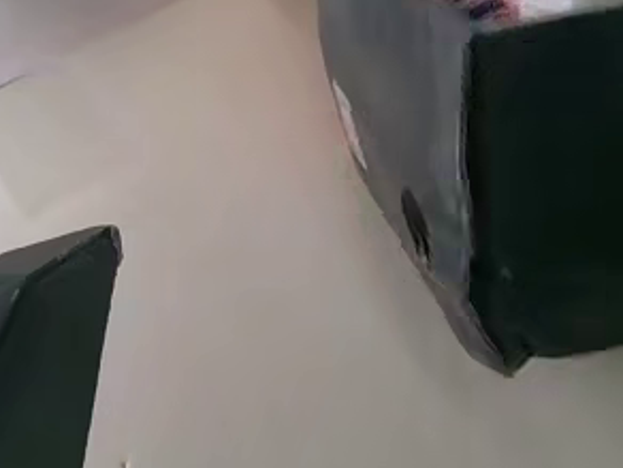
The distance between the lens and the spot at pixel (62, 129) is 30 centimeters.
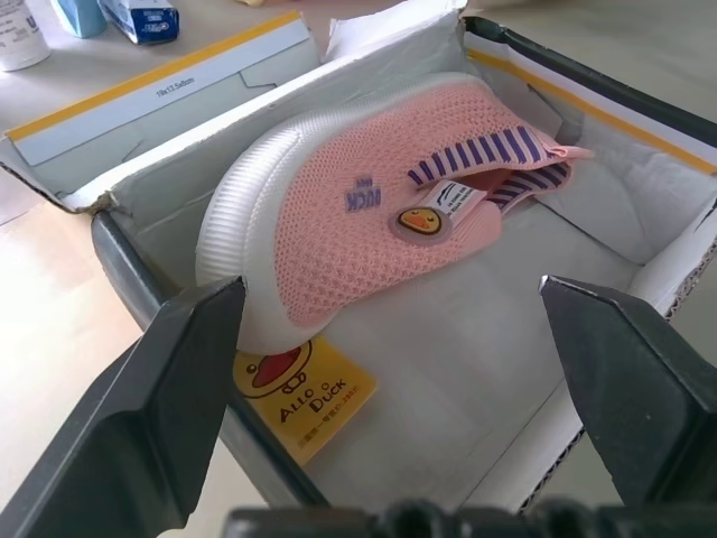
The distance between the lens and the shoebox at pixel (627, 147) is 18 centimeters.
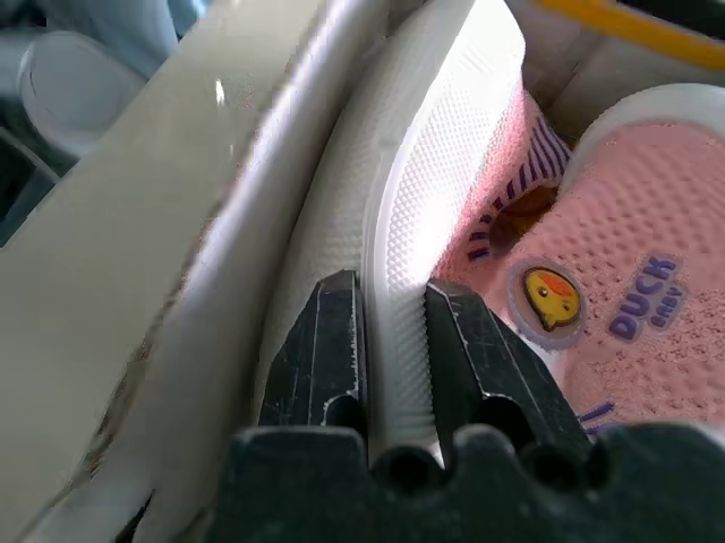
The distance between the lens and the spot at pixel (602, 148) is 13 centimeters.
